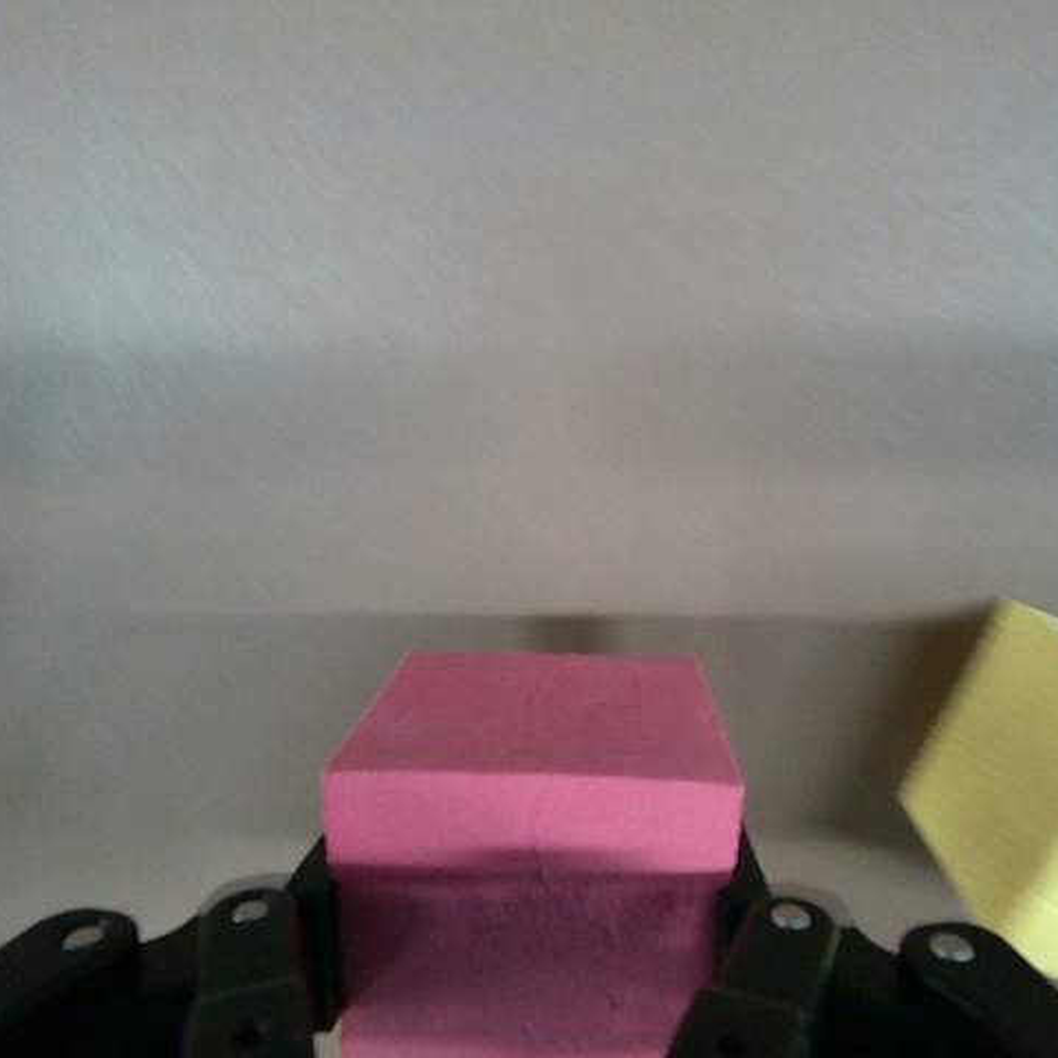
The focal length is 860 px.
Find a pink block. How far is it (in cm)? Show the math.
Position in the image: (532, 810)
Opposite edges: (329, 855), (735, 855)
Span in the image = 735 − 329 = 406 px
True span ≈ 5.9 cm
Distance from the camera = focal length × true span ÷ span in the image = 860 × 5.9 ÷ 406 = 12.5 cm
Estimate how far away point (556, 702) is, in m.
0.149
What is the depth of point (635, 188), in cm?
19.3
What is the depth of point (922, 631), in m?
0.215
